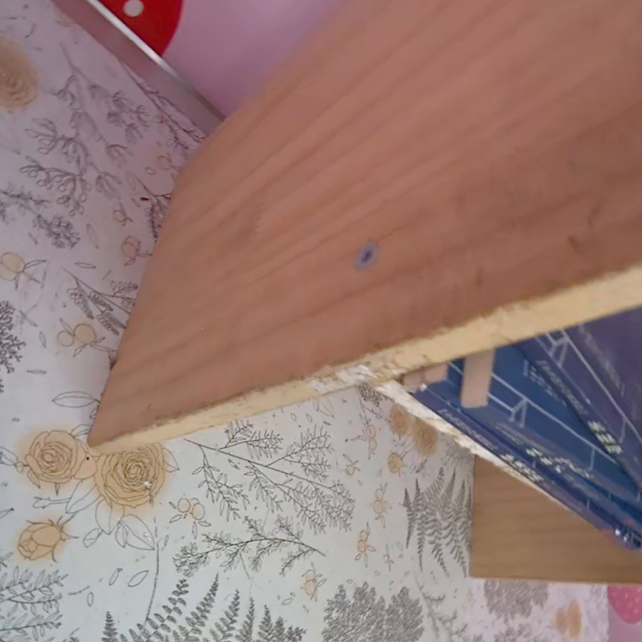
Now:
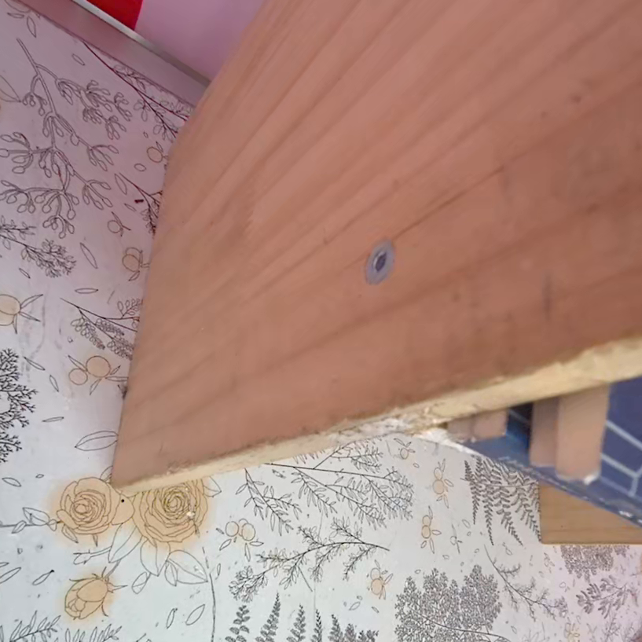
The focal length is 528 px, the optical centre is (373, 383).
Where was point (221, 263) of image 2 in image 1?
[220, 251]
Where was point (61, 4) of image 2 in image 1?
[101, 23]
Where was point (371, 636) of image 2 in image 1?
[298, 633]
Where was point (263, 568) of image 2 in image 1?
[207, 548]
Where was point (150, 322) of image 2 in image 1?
[148, 301]
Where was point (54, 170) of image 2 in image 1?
[74, 158]
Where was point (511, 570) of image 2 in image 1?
[436, 599]
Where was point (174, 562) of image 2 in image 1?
[126, 525]
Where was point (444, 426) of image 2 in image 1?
[400, 378]
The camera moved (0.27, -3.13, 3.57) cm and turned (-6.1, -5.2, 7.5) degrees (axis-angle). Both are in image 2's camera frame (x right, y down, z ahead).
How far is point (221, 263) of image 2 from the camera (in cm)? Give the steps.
Match in image 1: (220, 251)
Lens distortion: small, but non-square pixels can throw off triangulation
Estimated depth ≈ 21.1 cm
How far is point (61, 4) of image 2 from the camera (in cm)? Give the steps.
Match in image 1: (101, 23)
Lens distortion: small, but non-square pixels can throw off triangulation
Estimated depth ≈ 30.3 cm
